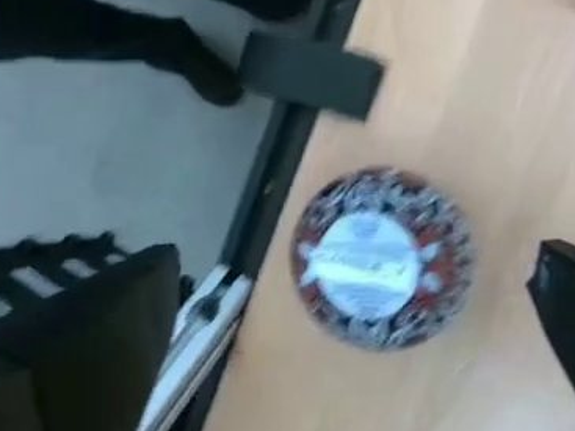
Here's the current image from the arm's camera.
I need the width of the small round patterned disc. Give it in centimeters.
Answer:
5.7cm
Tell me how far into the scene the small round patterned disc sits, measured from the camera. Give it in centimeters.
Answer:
15.8cm
